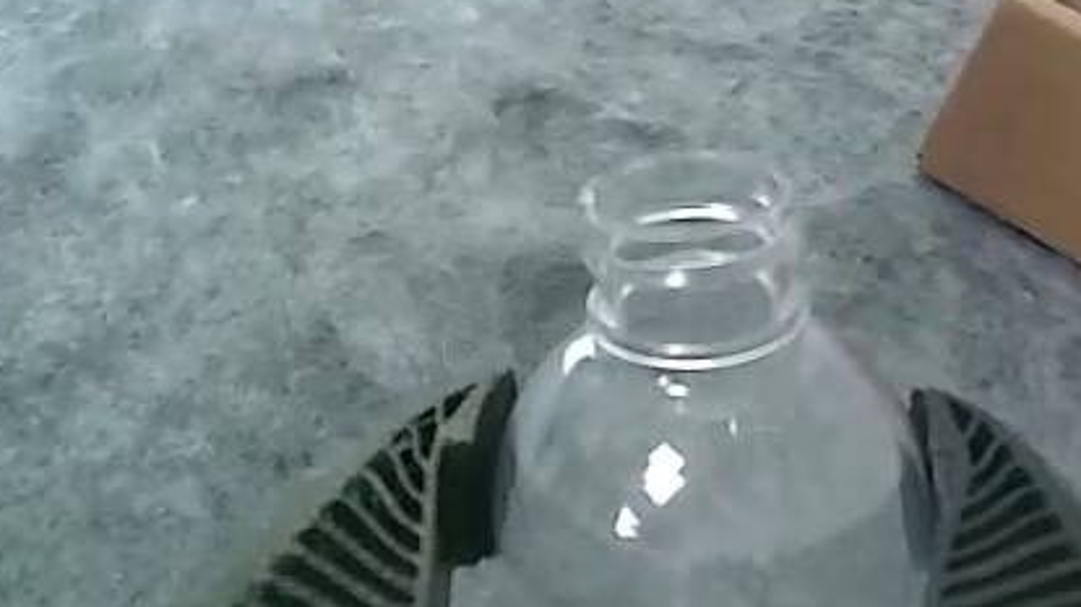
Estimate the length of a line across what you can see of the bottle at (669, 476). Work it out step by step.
True size ≈ 4.2 cm
Edges: (504, 476), (923, 476)
Apparent size = 923 − 504 = 419 px
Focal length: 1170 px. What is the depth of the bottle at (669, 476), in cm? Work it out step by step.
Depth = focal length × true size / apparent size = 1170 × 4.2 / 419 = 11.7 cm
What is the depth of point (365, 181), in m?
0.241
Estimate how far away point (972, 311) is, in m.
0.248
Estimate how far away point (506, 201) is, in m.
0.244
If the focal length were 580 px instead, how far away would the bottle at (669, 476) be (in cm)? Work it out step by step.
Depth = focal length × true size / apparent size = 580 × 4.2 / 419 = 5.8 cm
